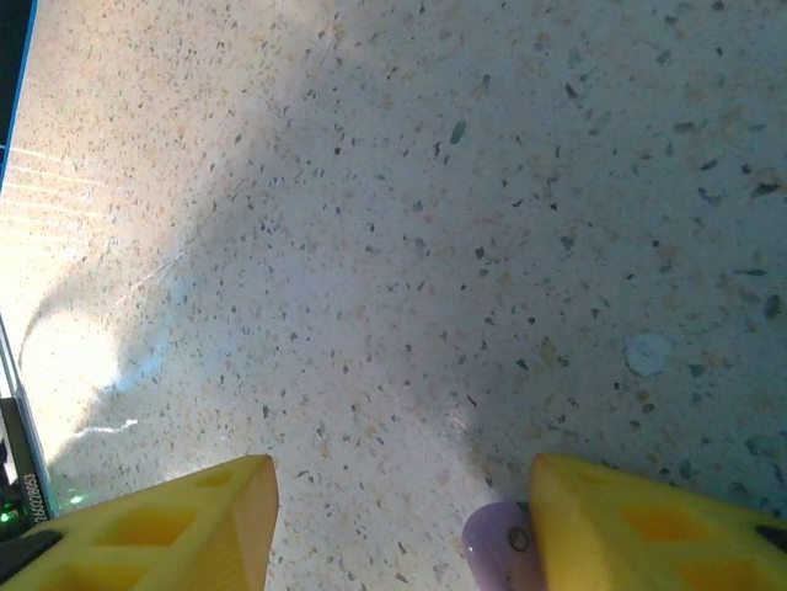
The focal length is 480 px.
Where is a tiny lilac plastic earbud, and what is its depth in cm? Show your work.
Pixel: (498, 549)
Endpoints: (466, 557), (534, 543)
Size in the image = sqrt((534 - 466)**2 + (557 - 543)**2) = 69 px
True size ~ 1.3 cm
Depth = focal length * true size / size in the image = 480 * 1.3 / 69 = 9.0 cm
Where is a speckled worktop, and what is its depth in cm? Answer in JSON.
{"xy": [492, 185], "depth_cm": 10.8}
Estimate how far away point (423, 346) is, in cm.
11.9
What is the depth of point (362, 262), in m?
0.133
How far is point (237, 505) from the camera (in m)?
0.073
